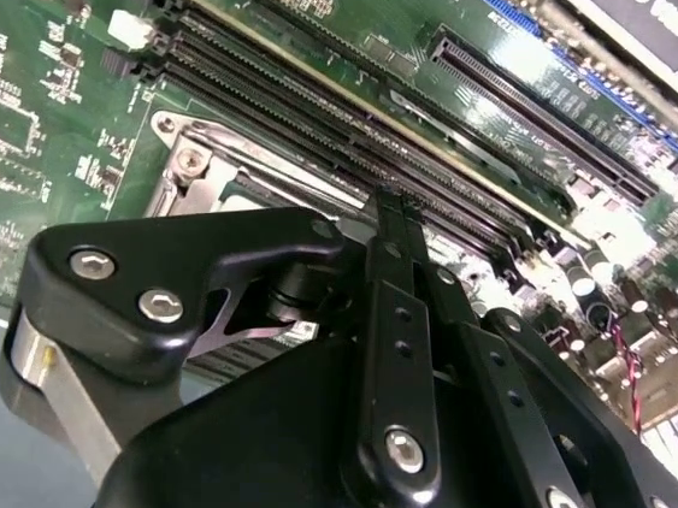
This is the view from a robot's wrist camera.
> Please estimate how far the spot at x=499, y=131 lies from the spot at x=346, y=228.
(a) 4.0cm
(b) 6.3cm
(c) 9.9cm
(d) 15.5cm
b
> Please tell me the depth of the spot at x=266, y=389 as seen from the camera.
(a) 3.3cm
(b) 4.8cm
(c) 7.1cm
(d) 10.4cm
c
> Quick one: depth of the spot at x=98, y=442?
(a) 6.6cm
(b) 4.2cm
a
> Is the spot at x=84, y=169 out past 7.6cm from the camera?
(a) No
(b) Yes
b
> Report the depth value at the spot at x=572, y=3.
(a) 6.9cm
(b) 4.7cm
a
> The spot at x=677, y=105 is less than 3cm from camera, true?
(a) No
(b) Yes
a
